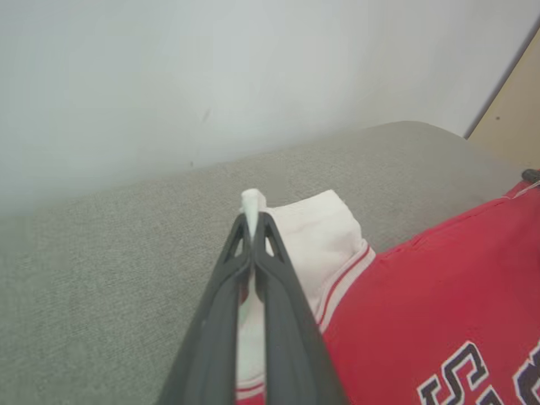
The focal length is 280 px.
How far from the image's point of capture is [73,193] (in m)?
0.38

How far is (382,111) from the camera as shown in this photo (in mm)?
717

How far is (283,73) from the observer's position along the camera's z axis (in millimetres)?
487

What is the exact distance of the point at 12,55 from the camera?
268 millimetres

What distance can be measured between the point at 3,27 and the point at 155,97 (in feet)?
0.57

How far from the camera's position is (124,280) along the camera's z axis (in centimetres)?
19.8

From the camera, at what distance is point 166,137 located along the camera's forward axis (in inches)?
16.69

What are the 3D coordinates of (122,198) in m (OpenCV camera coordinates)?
(-0.160, -0.004, 0.284)

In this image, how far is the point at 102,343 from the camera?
15.9 cm

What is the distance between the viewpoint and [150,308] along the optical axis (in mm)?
184

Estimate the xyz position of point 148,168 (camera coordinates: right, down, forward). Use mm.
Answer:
(-197, -56, 434)

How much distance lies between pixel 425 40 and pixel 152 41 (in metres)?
0.63

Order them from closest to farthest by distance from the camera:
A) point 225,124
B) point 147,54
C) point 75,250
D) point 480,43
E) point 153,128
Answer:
point 75,250, point 147,54, point 153,128, point 225,124, point 480,43

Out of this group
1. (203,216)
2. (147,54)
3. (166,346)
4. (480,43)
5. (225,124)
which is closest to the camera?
(166,346)

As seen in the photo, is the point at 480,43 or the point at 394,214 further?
the point at 480,43

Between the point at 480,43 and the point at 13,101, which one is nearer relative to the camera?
the point at 13,101

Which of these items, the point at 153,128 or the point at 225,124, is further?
the point at 225,124

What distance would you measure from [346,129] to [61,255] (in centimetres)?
62.7

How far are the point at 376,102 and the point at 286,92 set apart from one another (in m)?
0.29

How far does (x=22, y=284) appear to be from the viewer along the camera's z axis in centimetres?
17.9

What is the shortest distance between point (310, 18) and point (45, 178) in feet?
1.55

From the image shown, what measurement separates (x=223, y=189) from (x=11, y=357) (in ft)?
0.77

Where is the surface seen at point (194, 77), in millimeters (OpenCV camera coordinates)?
(-111, -184, 401)
